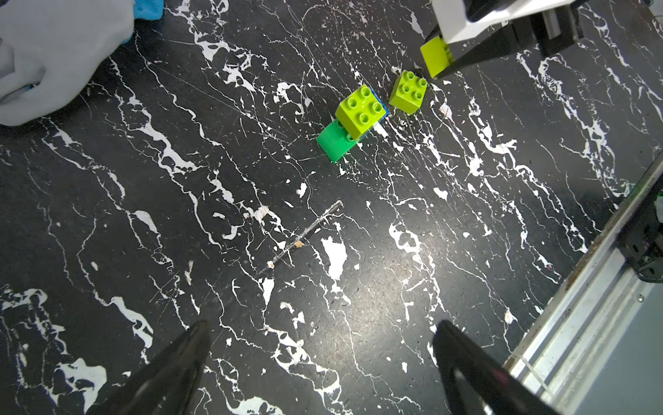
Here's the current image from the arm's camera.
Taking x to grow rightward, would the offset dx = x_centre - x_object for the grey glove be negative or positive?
Positive.

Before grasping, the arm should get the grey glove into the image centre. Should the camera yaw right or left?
Left.

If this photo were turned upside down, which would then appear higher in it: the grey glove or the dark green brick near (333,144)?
The dark green brick.

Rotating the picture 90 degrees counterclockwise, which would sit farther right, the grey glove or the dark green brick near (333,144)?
The dark green brick.

